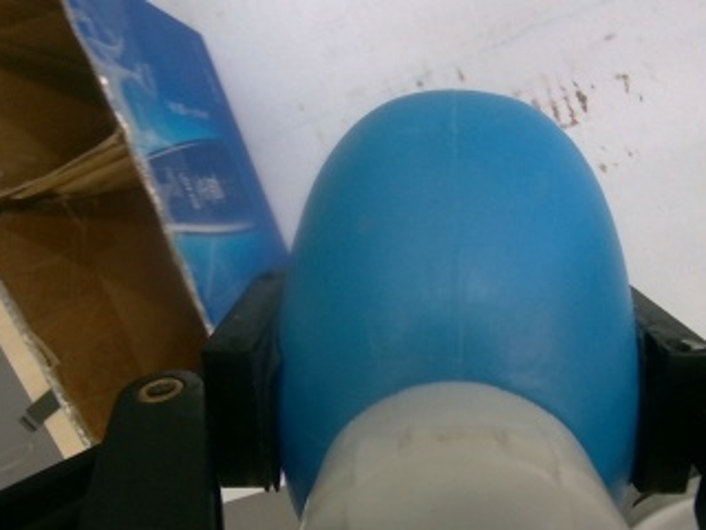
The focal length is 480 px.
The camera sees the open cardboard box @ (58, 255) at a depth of 30 centimeters.
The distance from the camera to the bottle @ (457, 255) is 7 centimeters.
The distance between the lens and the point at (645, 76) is 35 centimeters.
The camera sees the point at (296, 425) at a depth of 8 centimeters.
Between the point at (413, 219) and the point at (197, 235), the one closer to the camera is the point at (413, 219).
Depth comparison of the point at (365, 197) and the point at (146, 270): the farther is the point at (146, 270).
